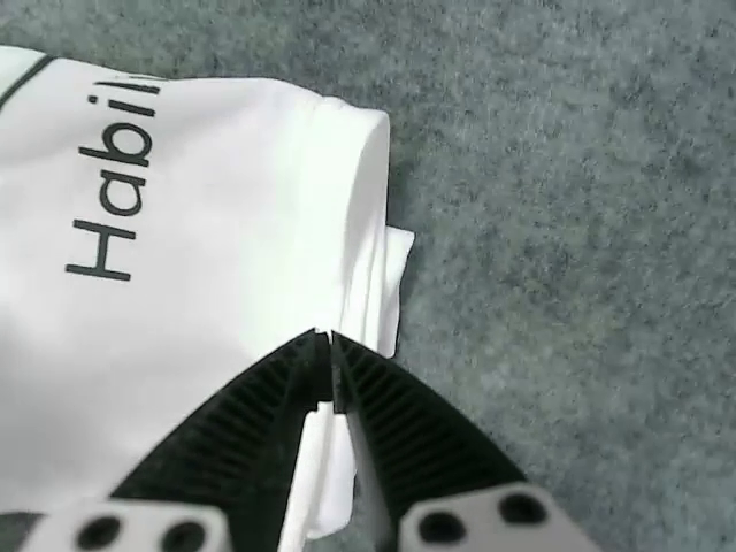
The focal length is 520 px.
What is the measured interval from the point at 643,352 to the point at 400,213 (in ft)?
0.327

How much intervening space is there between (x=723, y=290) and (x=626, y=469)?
0.241ft

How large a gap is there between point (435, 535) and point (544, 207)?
0.130m

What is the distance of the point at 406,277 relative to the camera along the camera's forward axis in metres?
0.182

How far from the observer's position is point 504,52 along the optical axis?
0.170 metres

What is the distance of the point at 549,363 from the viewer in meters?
0.187

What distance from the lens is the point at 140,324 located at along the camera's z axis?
17.3 cm

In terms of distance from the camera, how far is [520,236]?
0.589ft

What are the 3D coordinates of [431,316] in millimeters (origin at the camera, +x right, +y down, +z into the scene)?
(25, 17, 184)

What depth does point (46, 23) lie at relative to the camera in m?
0.167

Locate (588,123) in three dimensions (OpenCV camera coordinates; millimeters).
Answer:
(75, -48, 174)

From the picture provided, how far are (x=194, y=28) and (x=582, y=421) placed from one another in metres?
0.190

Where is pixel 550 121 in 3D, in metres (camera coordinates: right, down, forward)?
(0.062, -0.048, 0.173)

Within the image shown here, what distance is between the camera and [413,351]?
18.6 cm

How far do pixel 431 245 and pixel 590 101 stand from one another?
0.228 feet

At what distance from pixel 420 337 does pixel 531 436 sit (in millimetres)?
55

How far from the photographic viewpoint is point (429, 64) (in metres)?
0.171

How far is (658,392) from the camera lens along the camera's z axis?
0.189 meters
